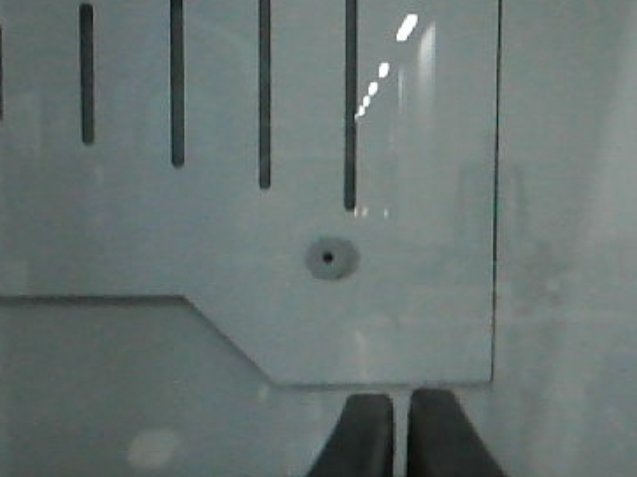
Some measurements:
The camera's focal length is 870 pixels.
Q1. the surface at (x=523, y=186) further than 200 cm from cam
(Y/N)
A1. N.

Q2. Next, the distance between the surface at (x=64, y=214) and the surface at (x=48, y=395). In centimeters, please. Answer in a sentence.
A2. A straight line from the surface at (x=64, y=214) to the surface at (x=48, y=395) would be 21.0 cm long.

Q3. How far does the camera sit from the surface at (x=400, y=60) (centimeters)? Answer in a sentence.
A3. The estimated depth of the surface at (x=400, y=60) from the camera is 98.9 cm.

